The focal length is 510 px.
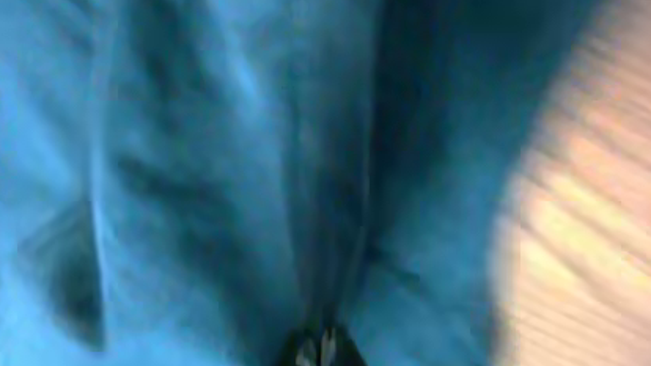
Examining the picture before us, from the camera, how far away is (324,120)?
0.684ft

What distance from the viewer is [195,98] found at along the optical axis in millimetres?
214

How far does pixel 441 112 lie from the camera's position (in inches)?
8.26

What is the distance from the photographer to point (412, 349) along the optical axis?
0.747 ft

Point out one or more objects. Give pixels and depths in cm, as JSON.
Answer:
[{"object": "shorts", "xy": [209, 135], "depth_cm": 21.5}]

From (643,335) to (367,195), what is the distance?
0.437 feet

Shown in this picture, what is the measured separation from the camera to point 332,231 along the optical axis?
21.8 cm

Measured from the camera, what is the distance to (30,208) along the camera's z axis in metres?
0.226

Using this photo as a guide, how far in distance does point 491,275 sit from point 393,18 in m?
0.115

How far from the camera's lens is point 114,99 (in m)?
0.214

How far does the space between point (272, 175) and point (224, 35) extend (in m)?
0.061

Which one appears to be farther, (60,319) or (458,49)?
(60,319)

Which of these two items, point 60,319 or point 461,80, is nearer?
point 461,80

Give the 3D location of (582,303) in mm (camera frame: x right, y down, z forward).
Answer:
(110, 52, 219)

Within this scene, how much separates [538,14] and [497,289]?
0.374 feet

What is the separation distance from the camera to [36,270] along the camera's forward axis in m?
0.229

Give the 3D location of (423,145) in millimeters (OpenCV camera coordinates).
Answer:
(40, -16, 212)
